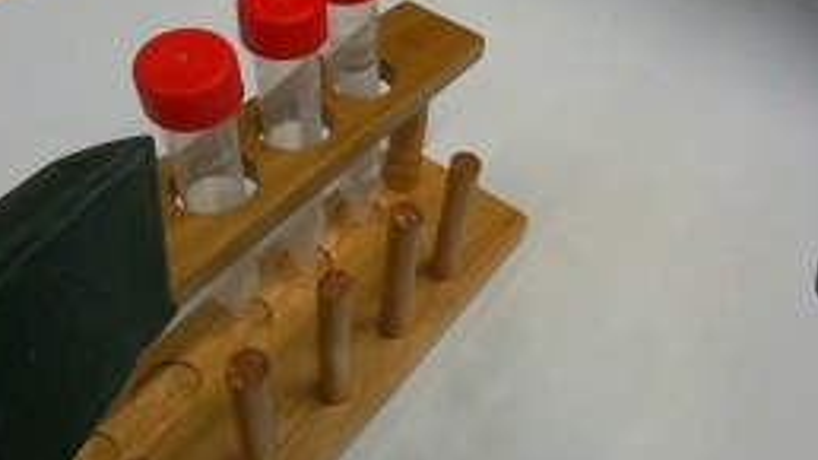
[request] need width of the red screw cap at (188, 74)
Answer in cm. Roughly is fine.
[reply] 2 cm
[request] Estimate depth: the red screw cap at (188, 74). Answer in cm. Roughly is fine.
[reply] 14 cm
